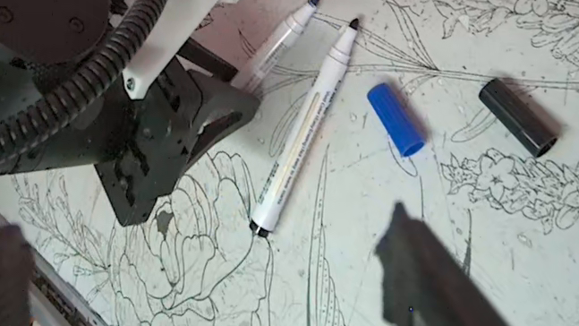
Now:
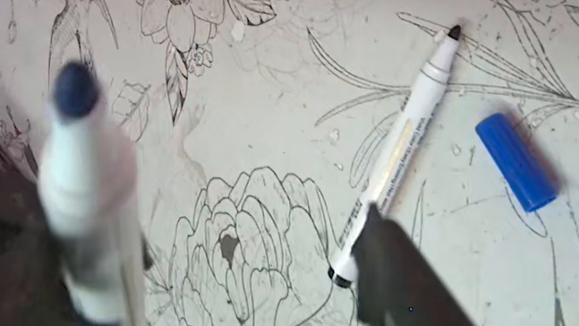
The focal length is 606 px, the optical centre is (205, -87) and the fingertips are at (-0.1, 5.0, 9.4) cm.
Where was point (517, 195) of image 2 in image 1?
[397, 146]
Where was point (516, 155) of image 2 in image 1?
[396, 114]
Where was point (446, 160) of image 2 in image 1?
[345, 126]
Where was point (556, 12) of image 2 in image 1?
[427, 5]
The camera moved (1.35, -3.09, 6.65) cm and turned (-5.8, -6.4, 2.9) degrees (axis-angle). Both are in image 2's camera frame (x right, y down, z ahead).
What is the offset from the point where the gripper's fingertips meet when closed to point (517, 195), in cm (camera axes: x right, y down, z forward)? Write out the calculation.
Match in image 1: (397, 146)
Lens distortion: small
Without the rotation = (397, 146) rotated by (5.8, 6.4, -2.9) degrees = (477, 75)
Parallax in y = 75 - 195 = -120 px
Pixels from centre = 75 - (-87) = 162 px
Depth = (focal length * move down - pixels from centre * move ahead) / parallax = (606 * (-3.09) - 162 * 6.65) / (-120) = (-1872.54 - 1077.3) / (-120) = -2949.84 / (-120) = 24.6 cm
Right of the camera: about 12.7 cm
Down from the camera: about 10.8 cm
Offset = (right, down, depth) - fingertips = (12.7, 10.8, 24.6) - (-0.1, 5.0, 9.4) = (12.8, 5.8, 15.2) cm
Between the fingers? no
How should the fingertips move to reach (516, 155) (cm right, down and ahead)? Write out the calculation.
Match in image 1: (396, 114)
Lens distortion: small
Without the rotation = (396, 114) rotated by (5.8, 6.4, -2.9) degrees = (476, 43)
Parallax in y = 43 - 155 = -112 px
Pixels from centre = 43 - (-87) = 130 px
Depth = (focal length * move down - pixels from centre * move ahead) / parallax = (606 * (-3.09) - 130 * 6.65) / (-112) = (-1872.54 - 864.5) / (-112) = -2737.04 / (-112) = 24.4 cm
Right of the camera: about 12.5 cm
Down from the camera: about 9.1 cm
Offset = (right, down, depth) - fingertips = (12.5, 9.1, 24.4) - (-0.1, 5.0, 9.4) = (12.6, 4.1, 15.0) cm
Between the fingers? no
